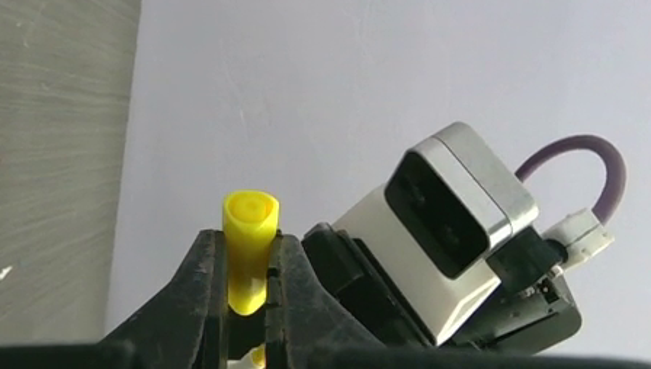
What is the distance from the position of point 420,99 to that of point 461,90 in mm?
47

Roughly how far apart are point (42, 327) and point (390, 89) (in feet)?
1.486

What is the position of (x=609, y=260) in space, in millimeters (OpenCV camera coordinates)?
(325, 88, 768)

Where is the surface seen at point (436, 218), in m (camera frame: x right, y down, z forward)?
(0.037, 0.011, 0.219)

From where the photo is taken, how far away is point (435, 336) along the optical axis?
23.3cm

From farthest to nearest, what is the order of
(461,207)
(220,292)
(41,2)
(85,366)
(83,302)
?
(83,302) → (41,2) → (461,207) → (220,292) → (85,366)

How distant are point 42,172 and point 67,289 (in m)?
0.144

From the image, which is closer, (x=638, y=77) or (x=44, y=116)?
(x=44, y=116)

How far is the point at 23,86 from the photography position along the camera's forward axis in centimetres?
42.7

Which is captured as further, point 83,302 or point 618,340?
point 618,340

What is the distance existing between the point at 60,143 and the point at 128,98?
19.6 centimetres

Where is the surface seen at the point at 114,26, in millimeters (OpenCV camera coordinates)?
(-212, -158, 606)

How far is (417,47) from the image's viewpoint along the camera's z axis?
29.15 inches

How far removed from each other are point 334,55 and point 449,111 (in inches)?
5.81

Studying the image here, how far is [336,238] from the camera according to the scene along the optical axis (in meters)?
0.228

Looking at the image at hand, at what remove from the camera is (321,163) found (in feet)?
2.440

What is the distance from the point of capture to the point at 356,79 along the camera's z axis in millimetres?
739

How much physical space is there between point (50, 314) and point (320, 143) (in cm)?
35.5

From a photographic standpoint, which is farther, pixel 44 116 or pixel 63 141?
pixel 63 141

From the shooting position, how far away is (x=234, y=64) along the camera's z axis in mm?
730

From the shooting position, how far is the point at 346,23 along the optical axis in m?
0.734

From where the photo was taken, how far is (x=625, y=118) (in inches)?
29.83

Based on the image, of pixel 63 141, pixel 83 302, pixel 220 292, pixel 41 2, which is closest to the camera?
pixel 220 292
